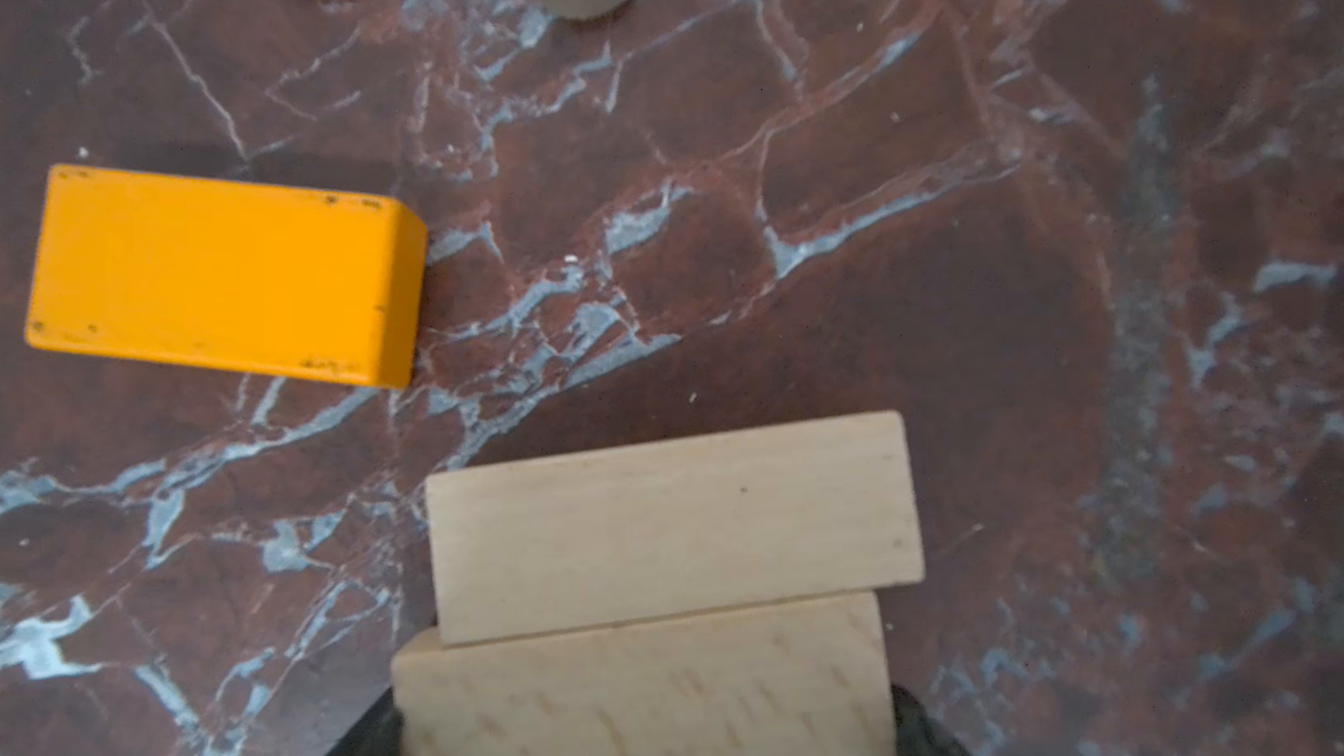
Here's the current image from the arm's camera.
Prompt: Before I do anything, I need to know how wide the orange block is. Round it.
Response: 3 cm

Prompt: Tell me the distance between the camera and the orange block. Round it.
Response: 9 cm

